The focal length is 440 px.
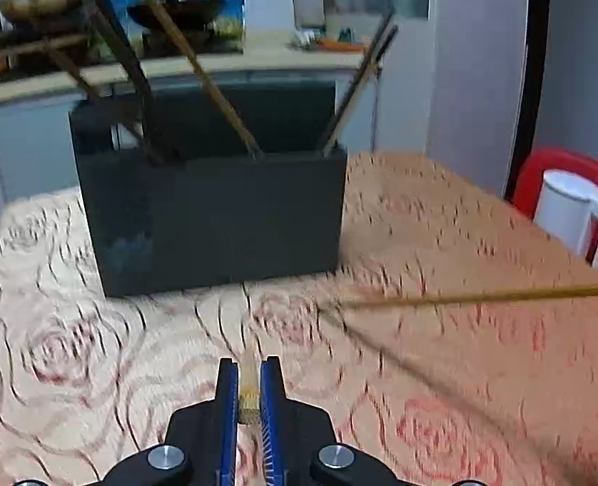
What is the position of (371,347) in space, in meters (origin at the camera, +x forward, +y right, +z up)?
(0.317, 0.055, -0.076)

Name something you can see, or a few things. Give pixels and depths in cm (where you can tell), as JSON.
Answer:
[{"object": "pale wooden chopstick", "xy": [247, 404]}, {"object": "table", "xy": [494, 434], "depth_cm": 24.6}, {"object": "dark rectangular holder", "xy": [215, 220], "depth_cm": 33.9}]

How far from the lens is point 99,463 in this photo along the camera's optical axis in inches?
8.35

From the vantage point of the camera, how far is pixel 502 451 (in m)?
0.234

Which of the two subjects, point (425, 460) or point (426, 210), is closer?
point (425, 460)

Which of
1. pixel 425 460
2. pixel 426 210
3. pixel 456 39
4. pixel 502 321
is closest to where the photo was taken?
pixel 425 460

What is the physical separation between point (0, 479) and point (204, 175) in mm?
253

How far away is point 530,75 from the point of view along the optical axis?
80.46 inches

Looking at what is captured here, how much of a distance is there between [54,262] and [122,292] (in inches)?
4.30

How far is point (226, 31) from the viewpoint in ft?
5.034

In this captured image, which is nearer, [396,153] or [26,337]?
[26,337]

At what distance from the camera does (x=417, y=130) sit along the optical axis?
3.598 ft

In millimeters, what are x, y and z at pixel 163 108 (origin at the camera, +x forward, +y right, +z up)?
(323, -104, 107)

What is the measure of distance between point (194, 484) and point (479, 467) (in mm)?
219

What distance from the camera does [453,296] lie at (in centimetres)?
37.6

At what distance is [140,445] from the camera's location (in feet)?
0.747

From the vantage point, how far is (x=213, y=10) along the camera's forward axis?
121.1 cm

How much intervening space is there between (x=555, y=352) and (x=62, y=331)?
1.323 feet
